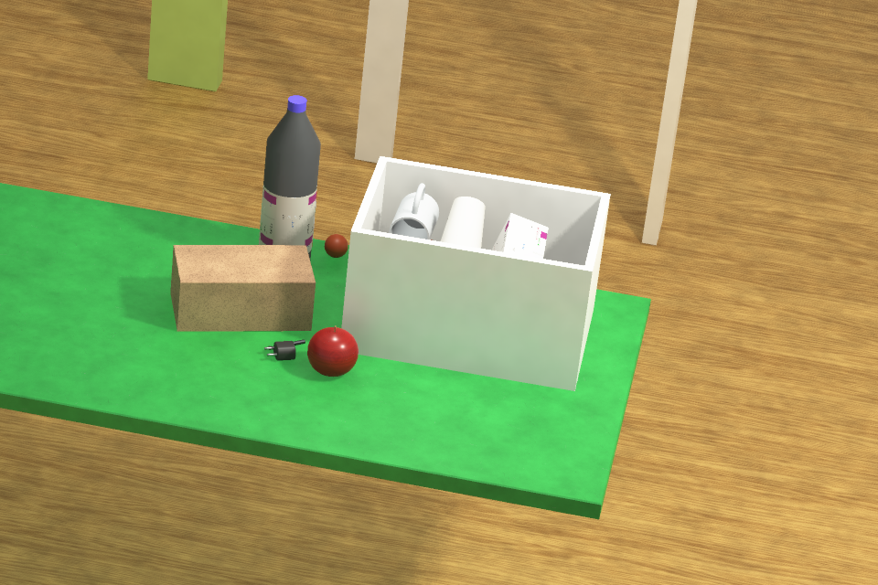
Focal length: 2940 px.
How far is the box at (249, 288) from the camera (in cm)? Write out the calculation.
Actual size ≈ 22.9 cm
Edges: (171, 288), (315, 288)
Apparent size = 315 − 171 = 144 px
Depth = focal length × actual size / apparent size = 2940 × 22.9 / 144 = 467.5 cm
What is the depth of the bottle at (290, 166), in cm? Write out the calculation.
Actual size ≈ 25.3 cm
Edges: (284, 244), (297, 96)
Apparent size = √((297 − 284)² + (244 − 96)²) = 149 px
Depth = focal length × actual size / apparent size = 2940 × 25.3 / 149 = 499.2 cm
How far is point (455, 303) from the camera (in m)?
4.604
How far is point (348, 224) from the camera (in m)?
6.299
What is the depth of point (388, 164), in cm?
478.2
